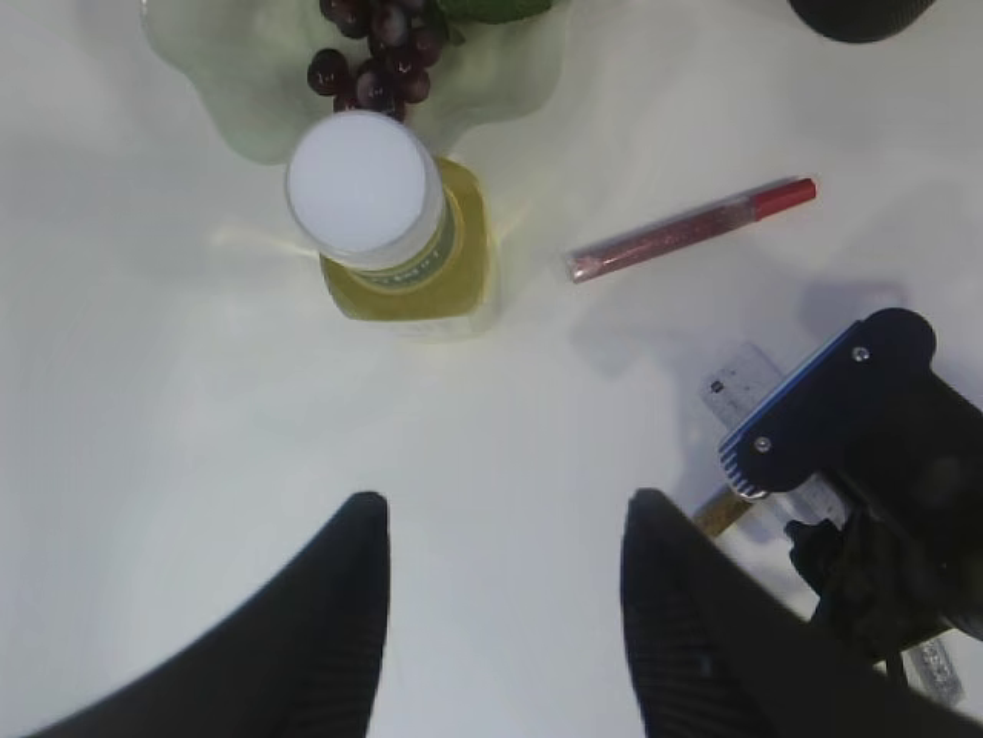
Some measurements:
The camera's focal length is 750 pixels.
the red glue pen horizontal offset from tool tip (mm; count right as positive):
99
sideways and up-down end effector shift to the bottle (mm; count right and up as positive):
[-31, 29]
the red glue pen ahead of fingertips along the tool axis (mm):
284
TCP to the bottle along tool axis (mm):
94
